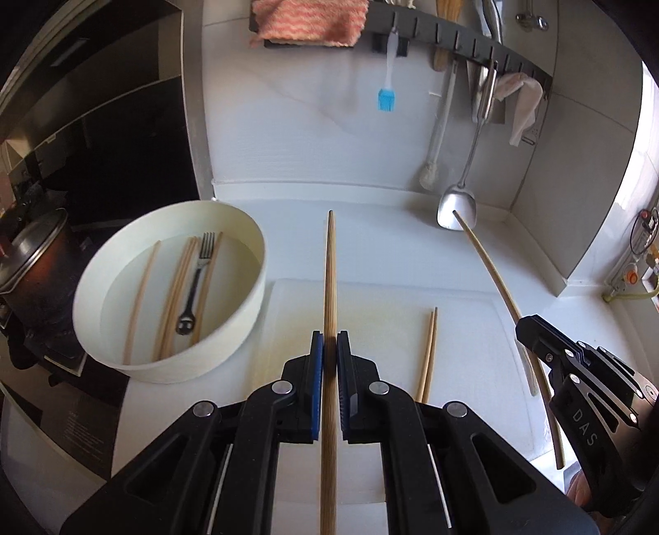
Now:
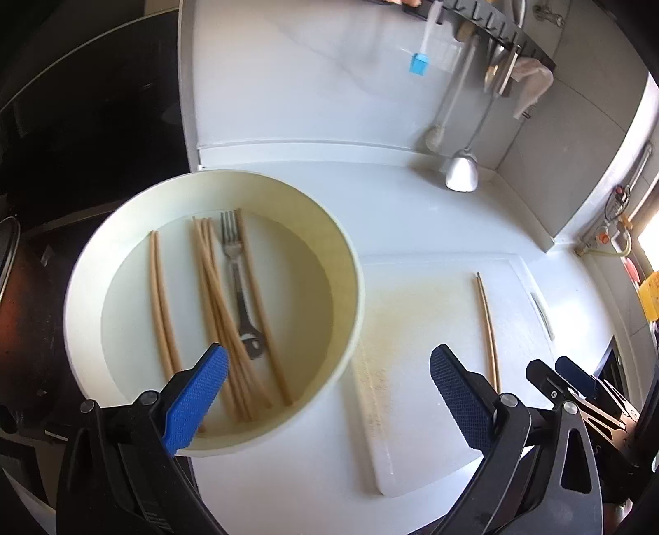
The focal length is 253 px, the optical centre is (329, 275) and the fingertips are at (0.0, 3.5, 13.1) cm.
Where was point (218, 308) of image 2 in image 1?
[175, 298]
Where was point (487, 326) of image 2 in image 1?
[425, 362]
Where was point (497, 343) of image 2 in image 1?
[433, 381]
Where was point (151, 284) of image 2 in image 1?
[142, 276]
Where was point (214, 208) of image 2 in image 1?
[203, 230]
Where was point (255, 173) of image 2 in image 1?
[232, 205]
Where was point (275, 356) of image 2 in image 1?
[196, 335]
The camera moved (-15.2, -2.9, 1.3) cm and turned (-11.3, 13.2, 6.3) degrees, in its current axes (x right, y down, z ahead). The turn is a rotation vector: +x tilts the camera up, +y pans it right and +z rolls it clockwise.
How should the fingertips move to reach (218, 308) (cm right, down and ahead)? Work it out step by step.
Match in image 1: (175, 298)
Lens distortion: too large to triangulate
Depth by eye ~ 22.2 cm
Right of the camera ~ -10.5 cm
Down from the camera ~ 3.1 cm
From the fingertips = (right, down, depth) - fingertips = (-10.5, 3.1, 22.2) - (0.0, 3.5, 13.1) = (-10.5, -0.4, 9.1) cm
Between the fingers? no
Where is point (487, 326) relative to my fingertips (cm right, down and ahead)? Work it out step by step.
Match in image 1: (425, 362)
Lens distortion: too large to triangulate
Depth by eye ~ 27.9 cm
Right of the camera ~ 20.5 cm
Down from the camera ~ 6.8 cm
From the fingertips = (right, down, depth) - fingertips = (20.5, 6.8, 27.9) - (0.0, 3.5, 13.1) = (20.5, 3.3, 14.8) cm
Between the fingers? no
